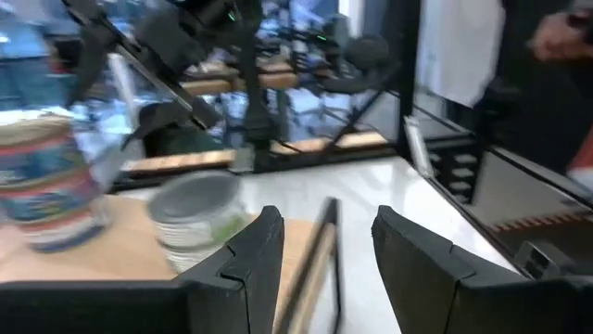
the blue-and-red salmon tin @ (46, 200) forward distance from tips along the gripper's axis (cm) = 17
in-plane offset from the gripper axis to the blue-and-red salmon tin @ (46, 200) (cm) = left: 26, down: 7
